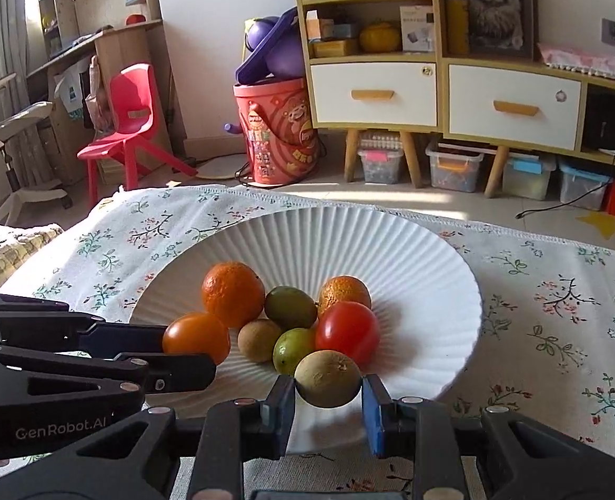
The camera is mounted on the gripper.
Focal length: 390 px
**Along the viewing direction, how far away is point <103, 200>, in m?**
~0.531 m

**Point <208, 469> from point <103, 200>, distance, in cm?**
~56.4 cm

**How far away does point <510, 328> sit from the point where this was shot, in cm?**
~23.0 cm

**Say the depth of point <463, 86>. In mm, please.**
~891 mm

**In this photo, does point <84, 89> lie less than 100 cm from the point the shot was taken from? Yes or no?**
no

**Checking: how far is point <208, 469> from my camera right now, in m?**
~0.061 m

